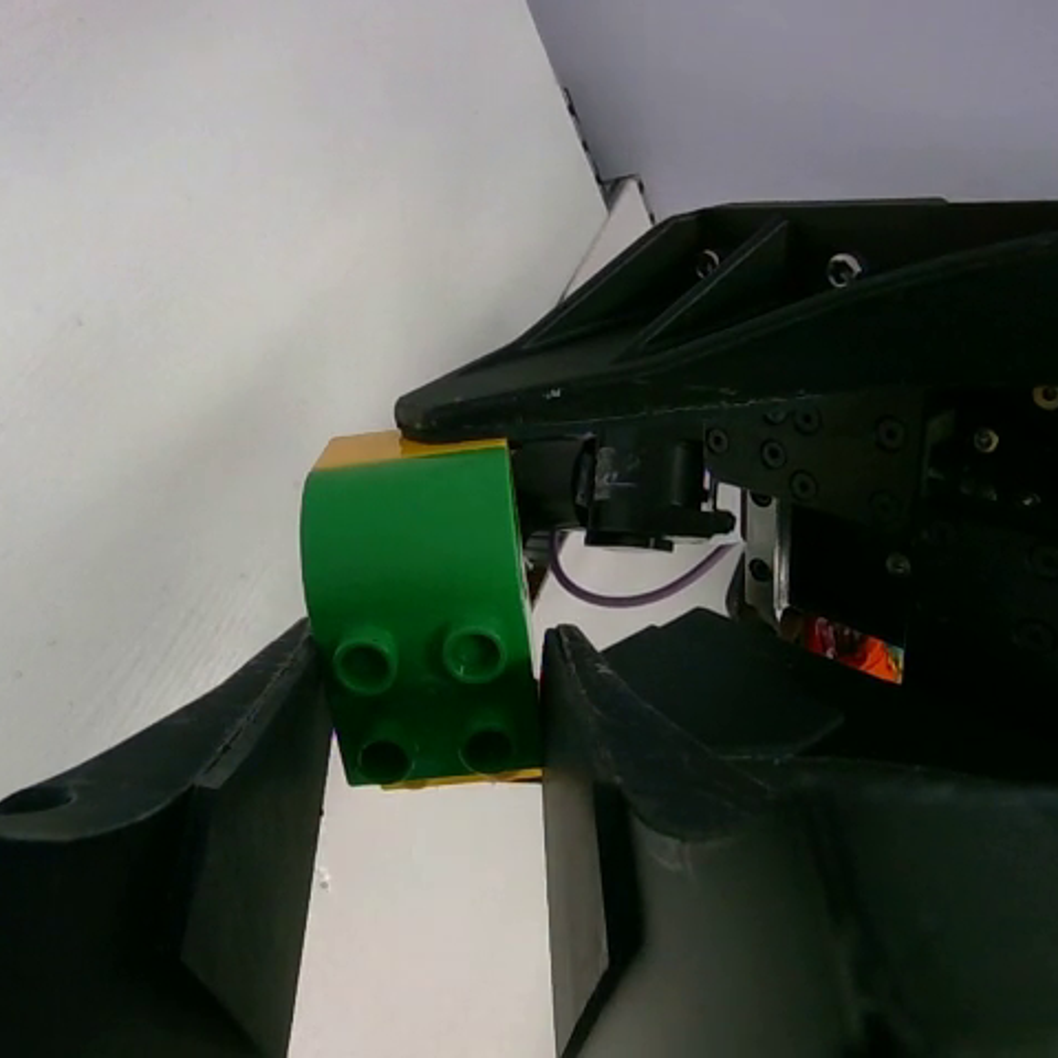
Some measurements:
Query: will need to grip the green brick, how wide is it
Options: 0.017 m | 0.033 m
Result: 0.033 m
Query: How long is the green brick at its longest point?
Options: 0.032 m | 0.056 m
Result: 0.056 m
Query: What's the depth of the green brick in this frame?
Options: 0.130 m | 0.075 m
Result: 0.130 m
